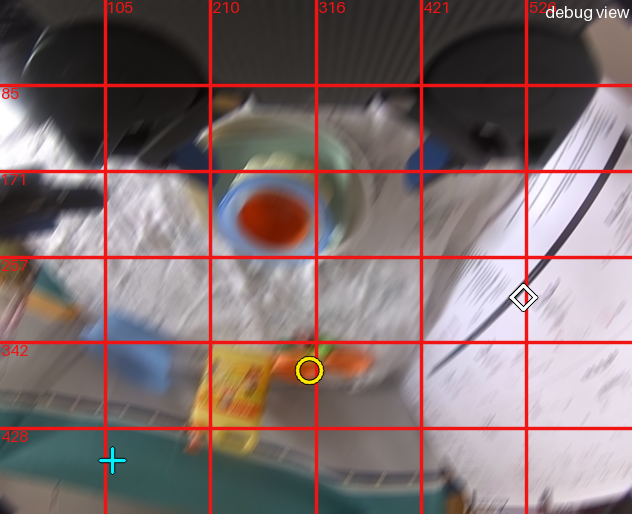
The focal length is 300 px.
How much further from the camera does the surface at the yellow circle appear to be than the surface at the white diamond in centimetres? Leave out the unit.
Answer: 27.7
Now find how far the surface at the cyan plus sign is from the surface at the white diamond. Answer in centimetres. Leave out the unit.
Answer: 93.7
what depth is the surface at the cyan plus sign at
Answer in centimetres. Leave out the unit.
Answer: 49.2
